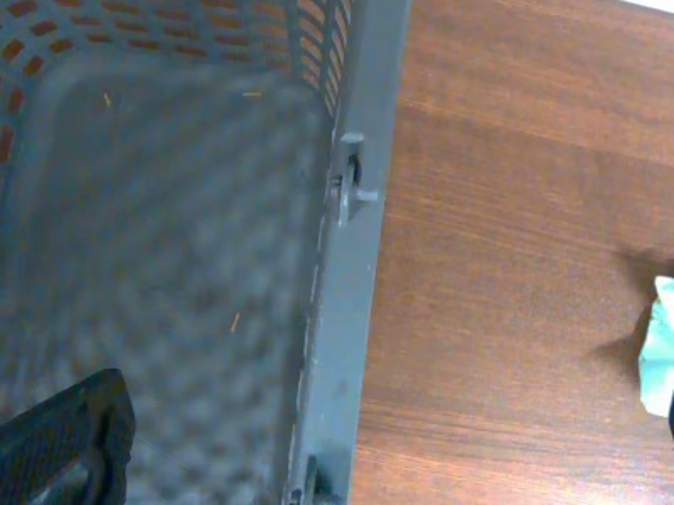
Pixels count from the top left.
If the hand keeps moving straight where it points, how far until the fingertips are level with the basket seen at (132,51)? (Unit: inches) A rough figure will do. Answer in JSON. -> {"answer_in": 15}
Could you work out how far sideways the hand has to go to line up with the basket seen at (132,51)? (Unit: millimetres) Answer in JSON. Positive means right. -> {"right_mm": -221}
